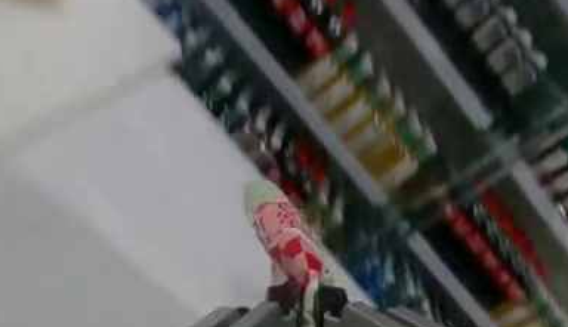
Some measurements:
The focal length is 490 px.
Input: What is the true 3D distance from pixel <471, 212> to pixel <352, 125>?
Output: ~0.45 metres
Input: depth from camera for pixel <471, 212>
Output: ~1.45 metres
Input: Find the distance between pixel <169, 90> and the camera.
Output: ~0.50 metres
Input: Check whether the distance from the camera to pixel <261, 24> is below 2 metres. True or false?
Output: True
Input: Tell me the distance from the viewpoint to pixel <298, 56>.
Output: ~1.34 metres
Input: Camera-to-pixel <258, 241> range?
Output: ~0.46 metres
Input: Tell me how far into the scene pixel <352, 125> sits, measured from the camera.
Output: ~1.37 metres
